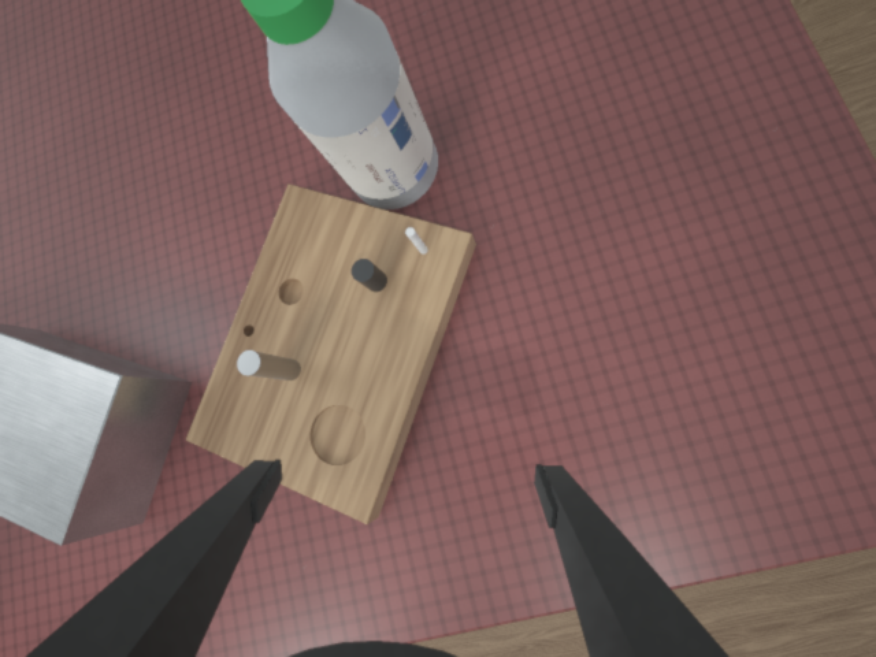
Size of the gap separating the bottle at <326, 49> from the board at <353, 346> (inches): 0.2
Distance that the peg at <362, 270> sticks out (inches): 0.8
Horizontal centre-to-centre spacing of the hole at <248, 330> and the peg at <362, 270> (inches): 3.2
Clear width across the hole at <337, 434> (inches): 1.2
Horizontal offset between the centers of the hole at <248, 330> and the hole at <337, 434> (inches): 3.2
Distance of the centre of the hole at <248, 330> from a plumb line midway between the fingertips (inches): 5.3
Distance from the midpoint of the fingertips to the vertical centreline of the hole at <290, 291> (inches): 5.0
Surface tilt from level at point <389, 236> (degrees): 0
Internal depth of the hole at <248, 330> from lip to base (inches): 0.2
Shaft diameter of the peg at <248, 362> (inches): 0.5
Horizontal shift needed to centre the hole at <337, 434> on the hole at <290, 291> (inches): 3.4
